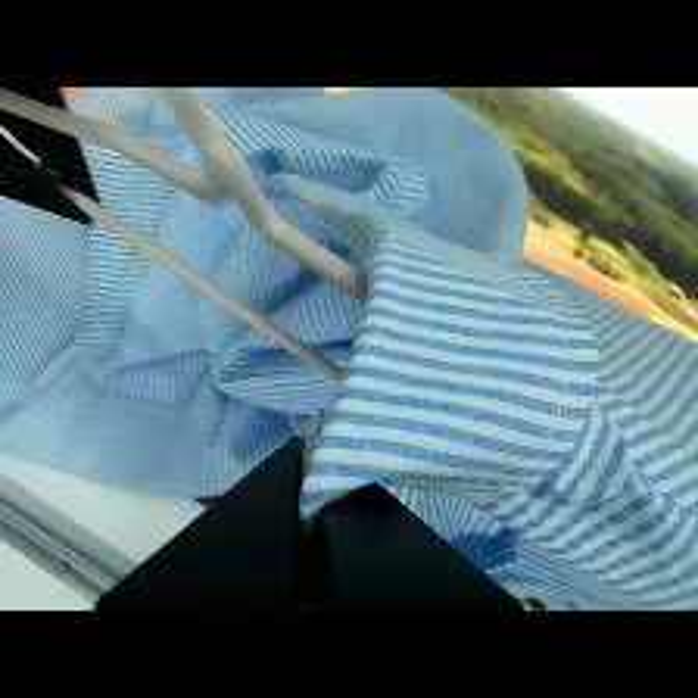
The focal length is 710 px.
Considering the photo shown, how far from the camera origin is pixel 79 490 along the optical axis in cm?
51.8

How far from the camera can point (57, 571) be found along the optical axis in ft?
1.728

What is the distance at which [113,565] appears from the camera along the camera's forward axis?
51.8cm

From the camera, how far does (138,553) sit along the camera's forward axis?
51.3cm

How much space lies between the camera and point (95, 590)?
20.63 inches
